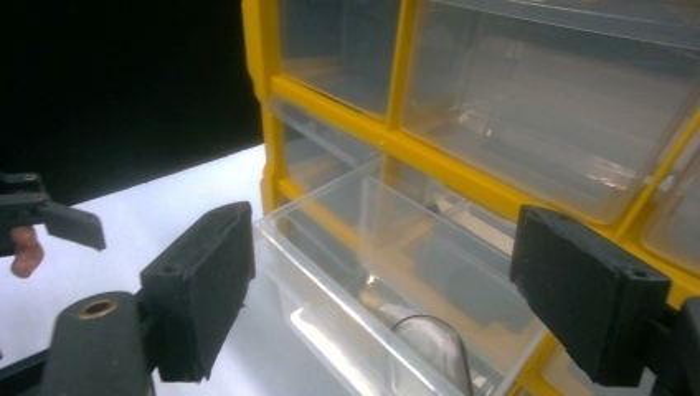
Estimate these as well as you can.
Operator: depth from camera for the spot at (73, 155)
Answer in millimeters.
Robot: Roughly 455 mm.
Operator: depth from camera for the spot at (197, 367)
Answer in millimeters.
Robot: Roughly 66 mm.
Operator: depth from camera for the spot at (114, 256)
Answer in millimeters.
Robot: Roughly 399 mm.
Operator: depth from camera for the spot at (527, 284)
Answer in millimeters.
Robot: Roughly 90 mm.
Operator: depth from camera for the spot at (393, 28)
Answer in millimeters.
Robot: Roughly 182 mm.
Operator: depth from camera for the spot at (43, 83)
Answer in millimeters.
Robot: Roughly 402 mm.
